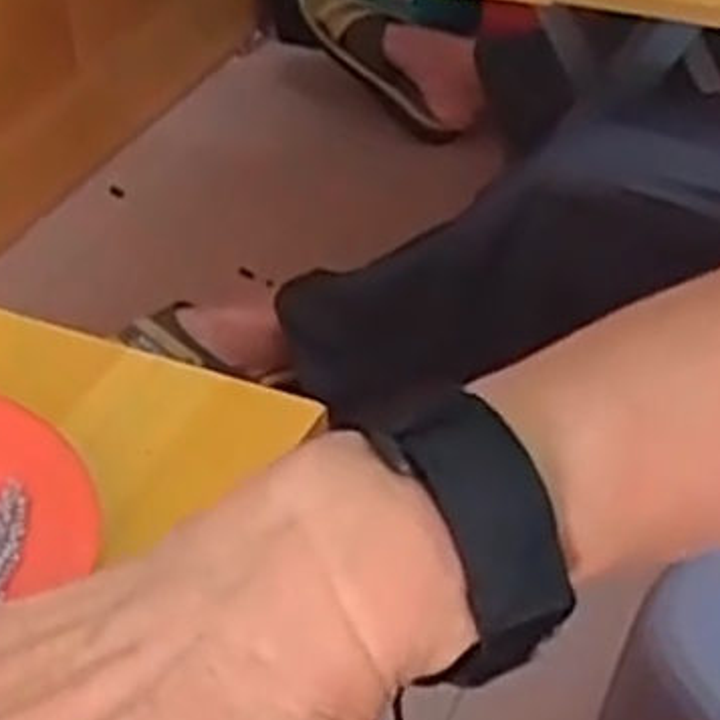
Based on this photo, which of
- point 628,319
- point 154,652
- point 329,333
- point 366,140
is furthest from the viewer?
point 366,140

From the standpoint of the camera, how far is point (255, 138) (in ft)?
5.56

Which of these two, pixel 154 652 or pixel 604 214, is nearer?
pixel 154 652

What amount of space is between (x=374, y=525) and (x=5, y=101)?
4.878ft

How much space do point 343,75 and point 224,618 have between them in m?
1.49

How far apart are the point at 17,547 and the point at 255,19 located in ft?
5.03

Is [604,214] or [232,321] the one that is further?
[232,321]

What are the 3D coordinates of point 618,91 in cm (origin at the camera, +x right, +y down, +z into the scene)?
(22.2, -23.1, 116.3)

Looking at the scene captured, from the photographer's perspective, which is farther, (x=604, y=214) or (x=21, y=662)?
(x=604, y=214)

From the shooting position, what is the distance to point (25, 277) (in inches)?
62.61

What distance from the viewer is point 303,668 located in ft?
0.88

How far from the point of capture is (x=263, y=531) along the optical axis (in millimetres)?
281

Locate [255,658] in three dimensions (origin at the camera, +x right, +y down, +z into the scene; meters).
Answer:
(-0.020, 0.057, 0.267)

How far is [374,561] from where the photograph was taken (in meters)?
0.28

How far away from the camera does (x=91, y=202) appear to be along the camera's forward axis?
5.344 feet

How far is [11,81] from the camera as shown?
163.3cm

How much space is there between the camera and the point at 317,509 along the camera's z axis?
0.28m

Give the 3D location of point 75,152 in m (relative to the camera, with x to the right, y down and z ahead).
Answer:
(-0.374, -0.273, 1.779)

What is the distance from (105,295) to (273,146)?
281 millimetres

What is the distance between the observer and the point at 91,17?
1.63m

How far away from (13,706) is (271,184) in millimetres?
1450

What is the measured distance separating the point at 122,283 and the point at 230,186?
177mm

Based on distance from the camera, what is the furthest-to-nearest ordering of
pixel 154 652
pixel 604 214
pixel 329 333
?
pixel 329 333 > pixel 604 214 > pixel 154 652
